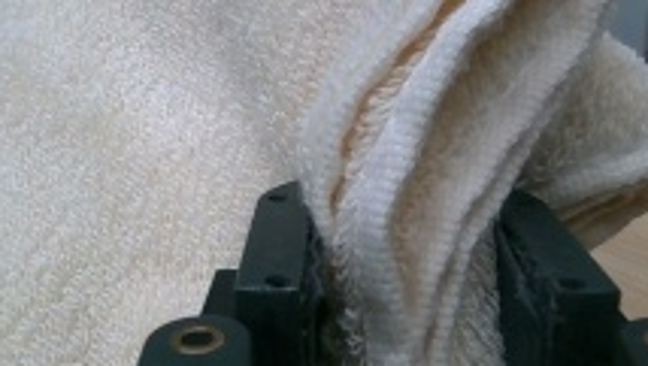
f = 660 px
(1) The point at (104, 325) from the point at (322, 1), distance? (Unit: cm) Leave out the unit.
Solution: 5.6
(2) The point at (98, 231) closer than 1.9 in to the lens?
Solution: No.
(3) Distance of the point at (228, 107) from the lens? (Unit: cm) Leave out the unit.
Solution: 9.9
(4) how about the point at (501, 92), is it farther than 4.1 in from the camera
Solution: No.
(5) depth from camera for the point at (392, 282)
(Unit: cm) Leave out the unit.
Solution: 7.5
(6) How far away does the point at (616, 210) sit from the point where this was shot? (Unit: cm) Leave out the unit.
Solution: 9.7
